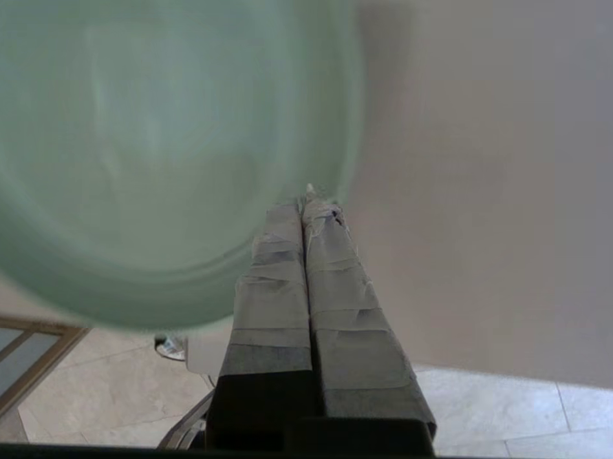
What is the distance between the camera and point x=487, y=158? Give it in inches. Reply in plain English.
Looking through the camera, point x=487, y=158 is about 6.1 in away.

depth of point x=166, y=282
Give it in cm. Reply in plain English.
From where the picture was taken, point x=166, y=282 is about 19.7 cm away.

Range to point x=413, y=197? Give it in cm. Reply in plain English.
In camera coordinates, point x=413, y=197 has a depth of 16.3 cm.

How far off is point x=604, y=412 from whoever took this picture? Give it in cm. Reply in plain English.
The distance between the lens and point x=604, y=412 is 135.4 cm.

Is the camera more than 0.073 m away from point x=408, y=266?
Yes.

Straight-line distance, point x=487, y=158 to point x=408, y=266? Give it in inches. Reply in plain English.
Point x=487, y=158 and point x=408, y=266 sit about 2.0 in from each other.

